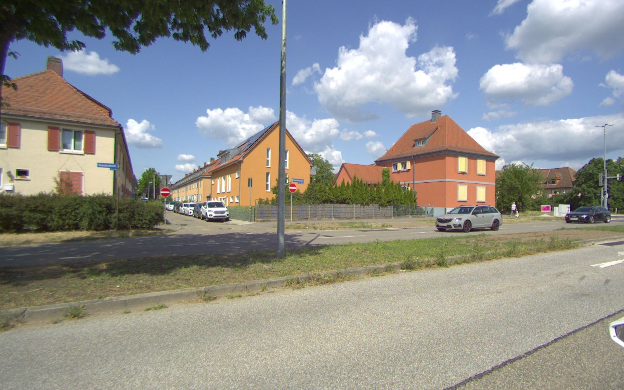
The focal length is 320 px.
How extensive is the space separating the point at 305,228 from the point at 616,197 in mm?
82641

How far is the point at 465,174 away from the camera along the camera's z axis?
32.8 meters

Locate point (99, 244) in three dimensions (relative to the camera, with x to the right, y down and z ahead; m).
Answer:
(-7.37, 1.56, 10.96)

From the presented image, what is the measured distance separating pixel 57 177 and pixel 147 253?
15182mm

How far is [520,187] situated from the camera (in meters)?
39.9

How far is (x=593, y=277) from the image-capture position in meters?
6.21

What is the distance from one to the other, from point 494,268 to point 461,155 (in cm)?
2824

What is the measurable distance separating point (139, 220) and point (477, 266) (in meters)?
15.3

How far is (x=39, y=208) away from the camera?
14.1 metres

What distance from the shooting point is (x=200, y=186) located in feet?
198

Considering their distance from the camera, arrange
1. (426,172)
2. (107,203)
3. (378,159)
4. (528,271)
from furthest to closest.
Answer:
(378,159), (426,172), (107,203), (528,271)

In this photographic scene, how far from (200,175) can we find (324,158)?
23729 millimetres

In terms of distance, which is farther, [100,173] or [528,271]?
[100,173]

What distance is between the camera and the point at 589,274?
6.48 metres

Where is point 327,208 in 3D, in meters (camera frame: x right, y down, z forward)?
(1.04, 0.87, 26.46)

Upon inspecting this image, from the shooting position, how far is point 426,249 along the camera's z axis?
8.32 m

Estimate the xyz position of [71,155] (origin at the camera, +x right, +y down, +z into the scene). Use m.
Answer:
(-15.68, -2.57, 20.63)

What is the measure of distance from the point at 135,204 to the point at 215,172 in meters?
34.0

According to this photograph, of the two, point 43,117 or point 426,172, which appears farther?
point 426,172

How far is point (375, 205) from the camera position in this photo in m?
28.9

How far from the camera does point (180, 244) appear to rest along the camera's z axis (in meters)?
10.7

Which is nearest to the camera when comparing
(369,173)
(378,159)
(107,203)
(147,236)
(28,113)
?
(147,236)

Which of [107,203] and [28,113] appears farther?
[28,113]
